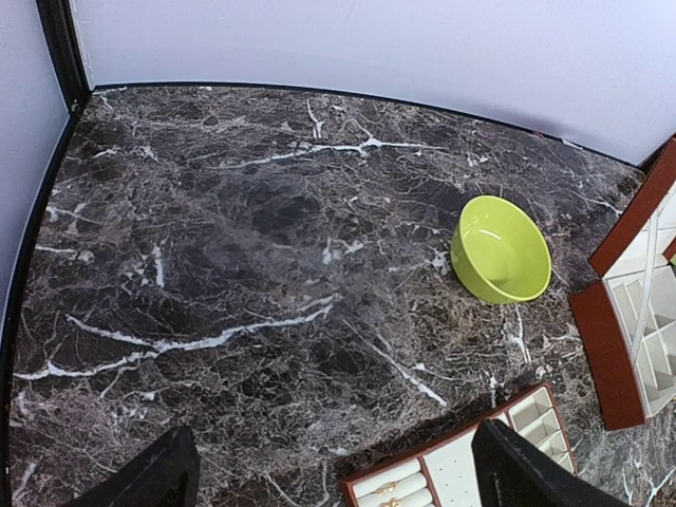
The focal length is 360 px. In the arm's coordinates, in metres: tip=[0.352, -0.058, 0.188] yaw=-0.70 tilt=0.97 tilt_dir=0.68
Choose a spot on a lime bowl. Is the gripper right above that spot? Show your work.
Lime bowl: pixel (501, 259)
Where the gripper would land: (276, 445)
Error right in the picture ≈ 0.226 m
Error up in the picture ≈ 0.174 m
Picture right, in the arm's axes = (cos(yaw), sin(yaw)) = (cos(-0.70), sin(-0.70)) = (0.765, -0.644)
Picture up, in the arm's axes = (-sin(yaw), cos(yaw)) = (0.644, 0.765)
Move = error right × picture right + error up × picture up = 0.226 × (0.765, -0.644) + 0.174 × (0.644, 0.765) = (0.285, -0.012) m
New position = tip + move = (0.352, -0.058) + (0.285, -0.012) = (0.637, -0.070) m
Distance to move = √(0.285² + (-0.012)²) = 0.285 m
Lined up (within 0.02 m)? 0.285 ≥ 0.02, so no
